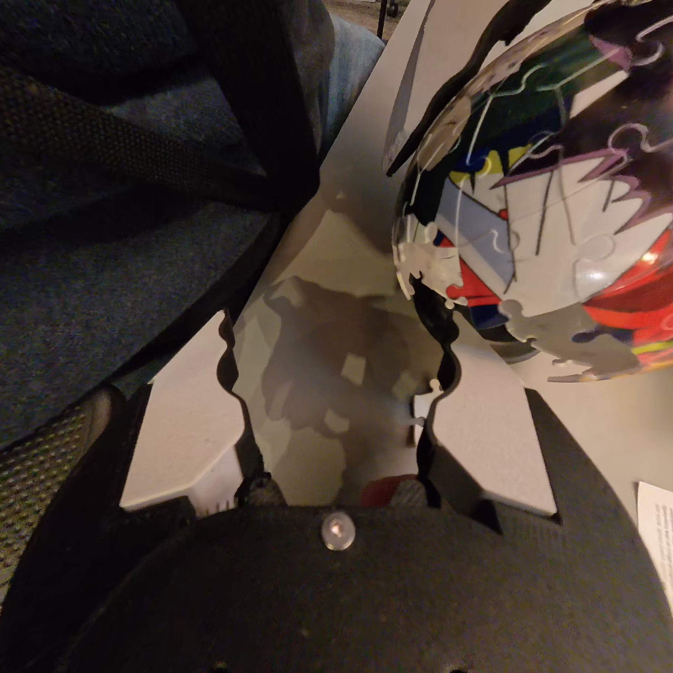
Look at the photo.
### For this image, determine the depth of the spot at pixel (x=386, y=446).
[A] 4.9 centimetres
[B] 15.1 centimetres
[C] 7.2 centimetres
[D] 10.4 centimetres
B

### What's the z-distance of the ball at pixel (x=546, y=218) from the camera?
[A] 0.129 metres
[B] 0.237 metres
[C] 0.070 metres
C

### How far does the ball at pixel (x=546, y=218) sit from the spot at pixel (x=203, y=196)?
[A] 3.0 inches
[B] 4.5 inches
B

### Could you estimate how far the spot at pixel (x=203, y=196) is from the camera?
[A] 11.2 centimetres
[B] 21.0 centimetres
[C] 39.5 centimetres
A

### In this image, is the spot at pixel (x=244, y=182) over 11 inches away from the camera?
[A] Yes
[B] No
B

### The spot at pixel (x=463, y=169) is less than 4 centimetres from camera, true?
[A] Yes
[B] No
B

